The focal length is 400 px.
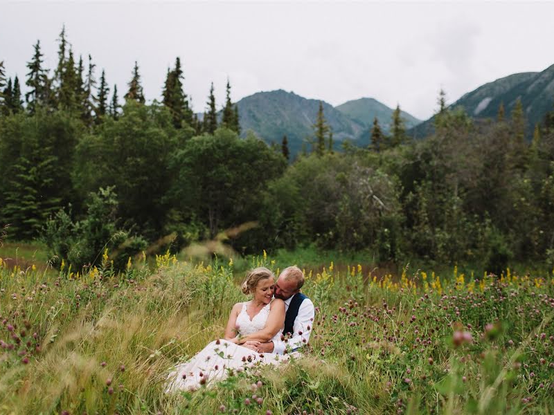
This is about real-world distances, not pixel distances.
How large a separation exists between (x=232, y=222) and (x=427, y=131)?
30.7 feet

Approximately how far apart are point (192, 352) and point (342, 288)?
3332mm

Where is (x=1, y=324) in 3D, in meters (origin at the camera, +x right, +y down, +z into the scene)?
(-2.03, 0.86, 2.94)

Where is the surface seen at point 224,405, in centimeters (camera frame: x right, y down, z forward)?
(-30, 112, 229)

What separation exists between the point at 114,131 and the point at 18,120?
8135mm

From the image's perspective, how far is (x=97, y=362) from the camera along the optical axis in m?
2.74

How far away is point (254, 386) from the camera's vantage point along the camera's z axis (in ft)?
6.94

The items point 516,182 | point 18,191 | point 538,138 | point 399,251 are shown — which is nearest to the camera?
point 399,251

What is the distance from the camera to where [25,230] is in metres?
21.5

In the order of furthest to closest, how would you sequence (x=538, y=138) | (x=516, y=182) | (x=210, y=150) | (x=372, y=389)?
1. (x=538, y=138)
2. (x=210, y=150)
3. (x=516, y=182)
4. (x=372, y=389)

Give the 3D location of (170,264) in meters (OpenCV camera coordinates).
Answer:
(-1.95, 1.05, 7.37)

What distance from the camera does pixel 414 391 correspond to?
2.36 m

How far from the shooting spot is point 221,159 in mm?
18412

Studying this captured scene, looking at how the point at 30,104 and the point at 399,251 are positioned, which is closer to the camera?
the point at 399,251

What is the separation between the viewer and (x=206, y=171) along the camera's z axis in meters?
18.3

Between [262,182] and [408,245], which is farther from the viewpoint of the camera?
[262,182]

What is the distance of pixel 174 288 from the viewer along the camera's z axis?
5.18m

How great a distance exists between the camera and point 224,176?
58.6 ft

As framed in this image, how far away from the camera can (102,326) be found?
11.0 ft

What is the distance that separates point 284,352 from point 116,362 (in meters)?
1.18

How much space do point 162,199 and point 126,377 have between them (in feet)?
56.4

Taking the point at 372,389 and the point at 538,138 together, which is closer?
the point at 372,389

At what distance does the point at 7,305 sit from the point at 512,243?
1399 cm
